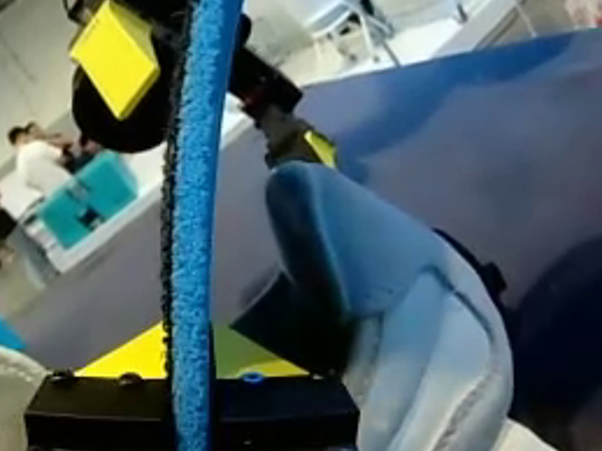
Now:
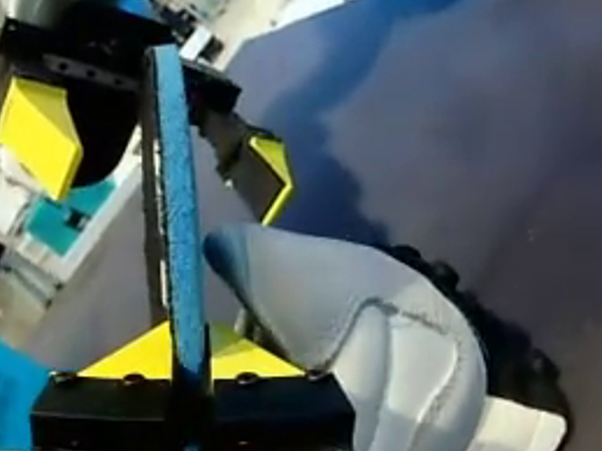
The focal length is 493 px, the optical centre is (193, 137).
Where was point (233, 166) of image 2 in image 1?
[286, 158]
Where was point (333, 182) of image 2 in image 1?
hidden
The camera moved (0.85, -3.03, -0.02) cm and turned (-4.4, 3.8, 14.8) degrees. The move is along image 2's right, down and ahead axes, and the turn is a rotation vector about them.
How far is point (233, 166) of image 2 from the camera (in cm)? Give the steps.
Match in image 1: (286, 158)
Lens distortion: small
With the camera's turn undone = (286, 158) rotated by (4.4, -3.8, -14.8) degrees = (250, 100)
Parallax in y = 100 - 166 = -66 px
Pixels from centre = 100 - 137 = -37 px
Depth = (focal length · move down - pixels from centre · move ahead) / parallax = (493 · (-3.03) - (-37) · (-0.02)) / (-66) = (-1493.79 - 0.74) / (-66) = -1494.53 / (-66) = 22.6 cm
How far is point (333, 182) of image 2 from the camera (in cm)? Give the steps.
Match in image 1: hidden, so can't triangulate
Estimated depth ≈ 33.8 cm
